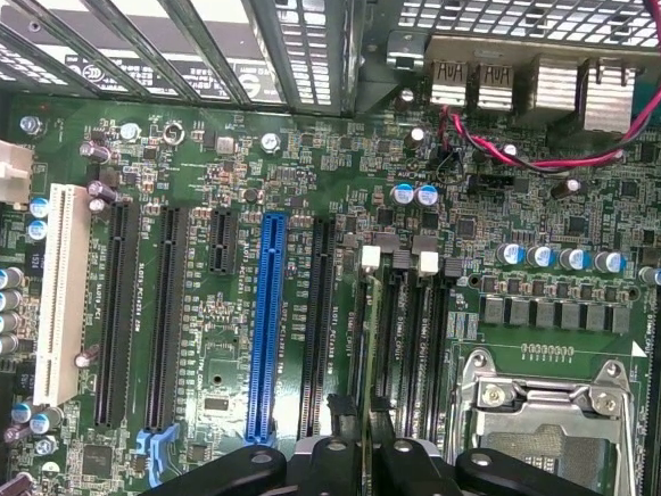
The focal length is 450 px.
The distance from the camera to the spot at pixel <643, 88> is 170 mm.
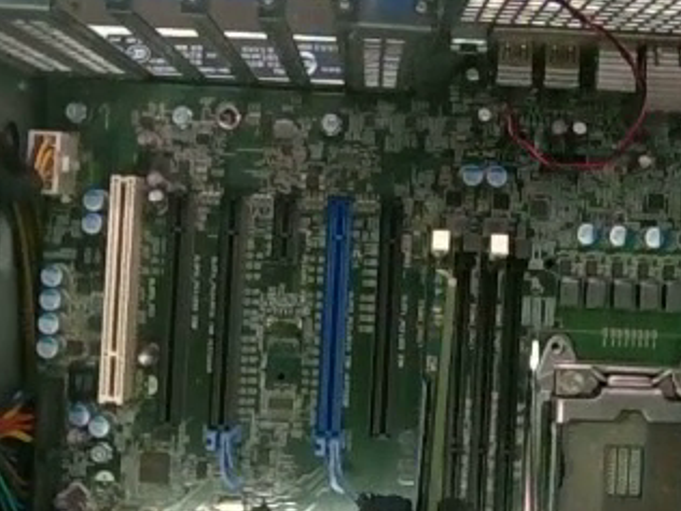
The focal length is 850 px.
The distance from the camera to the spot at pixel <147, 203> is 337 mm.
